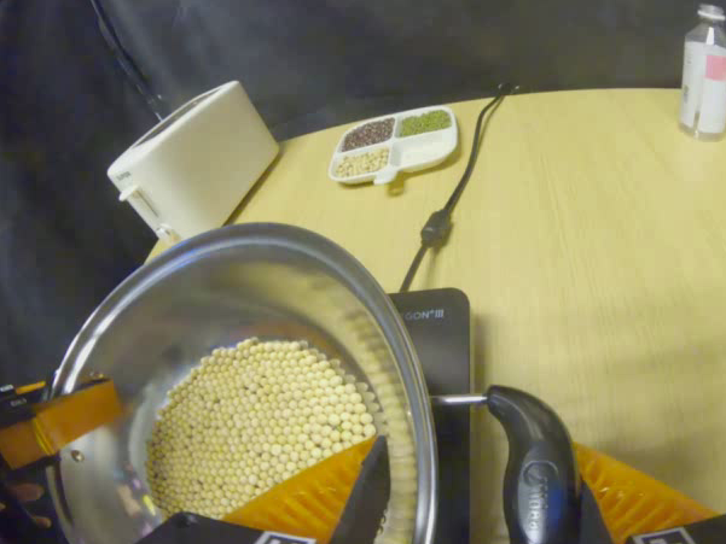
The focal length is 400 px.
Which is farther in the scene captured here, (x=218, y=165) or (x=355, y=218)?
(x=218, y=165)

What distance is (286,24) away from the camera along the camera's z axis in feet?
1.531

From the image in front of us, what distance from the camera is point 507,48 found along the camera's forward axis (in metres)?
0.437

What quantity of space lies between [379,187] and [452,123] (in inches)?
5.31

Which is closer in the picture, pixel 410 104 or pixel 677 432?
pixel 677 432

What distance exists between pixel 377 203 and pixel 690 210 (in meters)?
0.316

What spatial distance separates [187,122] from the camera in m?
0.408

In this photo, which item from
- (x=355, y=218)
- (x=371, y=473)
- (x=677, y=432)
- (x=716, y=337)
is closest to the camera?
(x=371, y=473)

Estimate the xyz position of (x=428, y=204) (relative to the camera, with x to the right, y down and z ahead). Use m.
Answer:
(0.064, -0.078, 0.383)

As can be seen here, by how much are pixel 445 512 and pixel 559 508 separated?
0.093 meters

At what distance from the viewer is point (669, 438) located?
0.519 ft

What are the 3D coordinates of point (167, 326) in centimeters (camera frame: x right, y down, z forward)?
(-14.1, 4.0, 24.9)

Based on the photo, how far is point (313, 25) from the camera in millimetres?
465

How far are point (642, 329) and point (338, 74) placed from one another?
0.561 metres

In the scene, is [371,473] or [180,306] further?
[180,306]

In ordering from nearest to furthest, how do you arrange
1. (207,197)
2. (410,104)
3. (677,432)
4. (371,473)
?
(371,473) < (677,432) < (207,197) < (410,104)

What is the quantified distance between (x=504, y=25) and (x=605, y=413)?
534 millimetres

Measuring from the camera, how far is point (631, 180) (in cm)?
30.2

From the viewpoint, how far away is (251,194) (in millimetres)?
542

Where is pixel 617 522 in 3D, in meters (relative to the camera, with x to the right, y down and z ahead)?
(0.060, 0.075, 0.064)

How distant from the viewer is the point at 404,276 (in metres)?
0.333

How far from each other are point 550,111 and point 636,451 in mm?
461

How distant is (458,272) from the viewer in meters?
0.314
